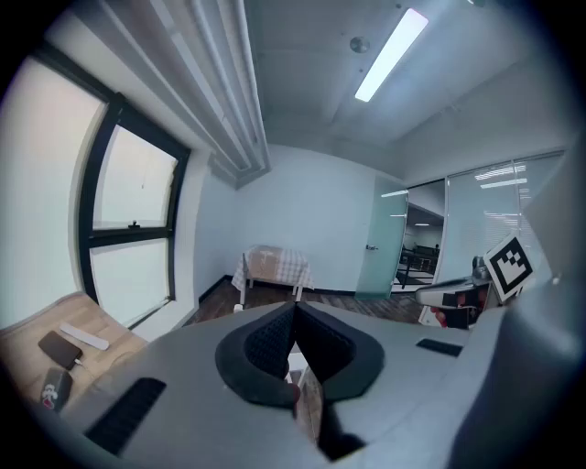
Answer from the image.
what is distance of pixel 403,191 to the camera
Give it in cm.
236.0 centimeters
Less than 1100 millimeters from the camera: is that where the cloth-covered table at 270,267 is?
no
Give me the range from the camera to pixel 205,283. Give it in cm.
155.3 centimeters
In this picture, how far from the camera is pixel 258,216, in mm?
2193 millimeters
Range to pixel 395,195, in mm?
2352 millimeters
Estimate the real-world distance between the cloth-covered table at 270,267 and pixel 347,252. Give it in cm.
144.3 centimeters
